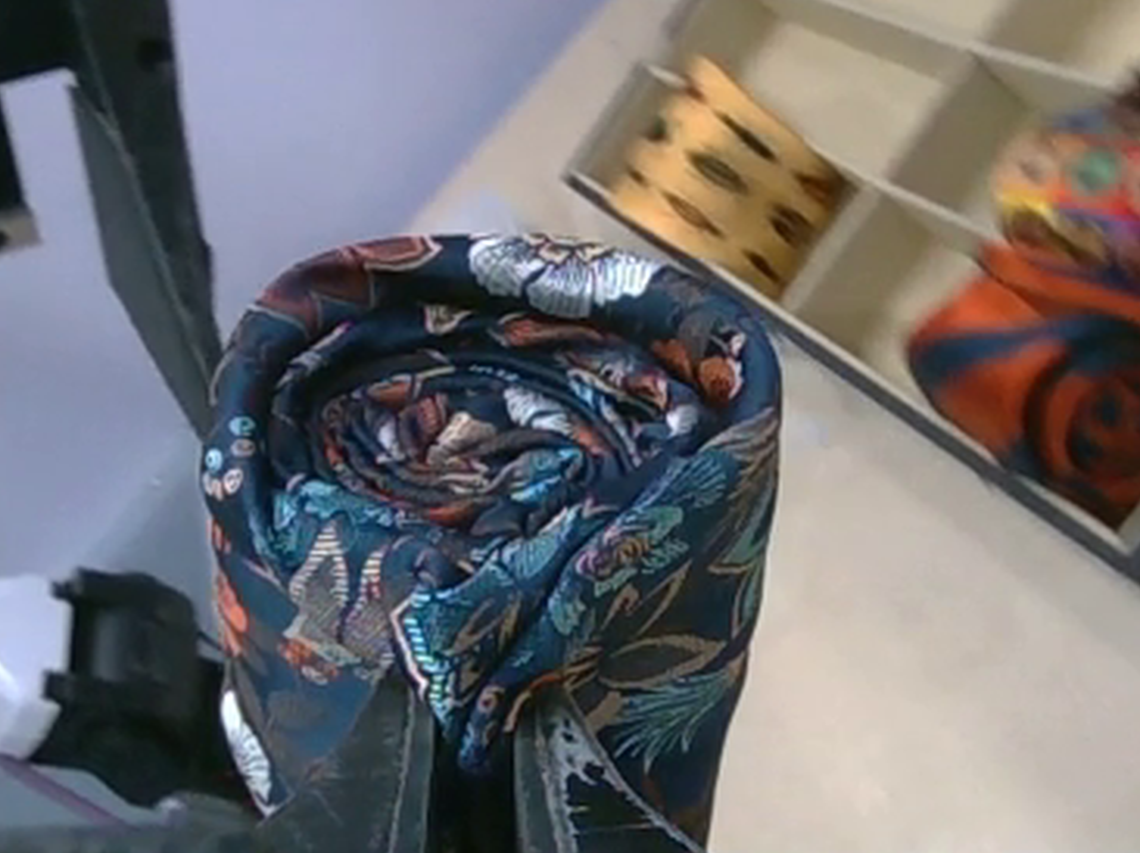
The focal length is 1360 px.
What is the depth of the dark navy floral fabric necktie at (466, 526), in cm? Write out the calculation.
Actual size: about 6.1 cm
Edge pixels: (209, 508), (765, 549)
Size in pixels = sqrt((765 - 209)^2 + (549 - 508)^2) = 558 px
Depth = focal length * actual size / size in pixels = 1360 * 6.1 / 558 = 14.9 cm
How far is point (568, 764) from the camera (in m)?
0.106
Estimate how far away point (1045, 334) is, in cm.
38.0
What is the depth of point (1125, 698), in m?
0.404
